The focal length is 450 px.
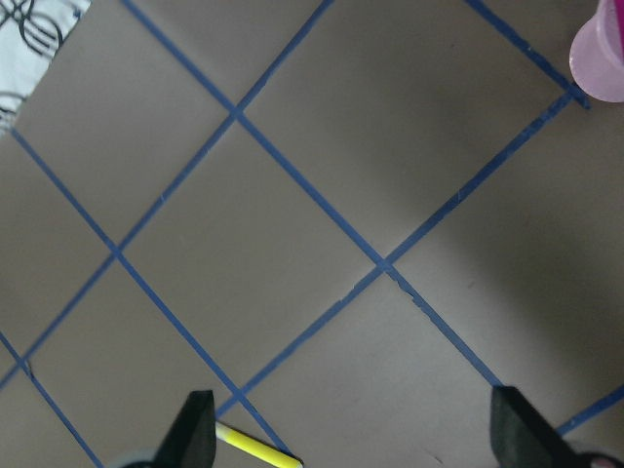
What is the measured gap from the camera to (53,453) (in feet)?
2.113

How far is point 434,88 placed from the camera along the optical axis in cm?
44.9

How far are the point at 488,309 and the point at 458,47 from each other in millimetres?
260

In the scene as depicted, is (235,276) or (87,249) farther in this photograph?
(87,249)

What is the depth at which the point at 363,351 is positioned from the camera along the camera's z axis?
49.7 centimetres

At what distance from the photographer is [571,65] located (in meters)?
0.411

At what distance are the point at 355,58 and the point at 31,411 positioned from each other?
0.653 m

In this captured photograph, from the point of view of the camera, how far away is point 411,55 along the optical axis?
45.2cm

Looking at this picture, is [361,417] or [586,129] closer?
[586,129]

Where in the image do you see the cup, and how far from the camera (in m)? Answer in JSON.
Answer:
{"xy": [603, 57], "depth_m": 0.358}

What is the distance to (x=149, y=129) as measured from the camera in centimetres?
54.7

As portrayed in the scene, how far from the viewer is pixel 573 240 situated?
0.427m

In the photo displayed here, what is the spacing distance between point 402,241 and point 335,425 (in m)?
0.225

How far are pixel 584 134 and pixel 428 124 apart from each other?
14.1cm

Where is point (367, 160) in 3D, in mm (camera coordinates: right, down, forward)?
(55, -79, 475)

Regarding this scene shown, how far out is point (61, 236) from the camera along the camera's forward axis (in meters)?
0.602

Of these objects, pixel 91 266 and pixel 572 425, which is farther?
pixel 91 266

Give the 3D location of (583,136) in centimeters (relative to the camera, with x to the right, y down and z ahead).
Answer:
(24.8, -9.1, 41.6)
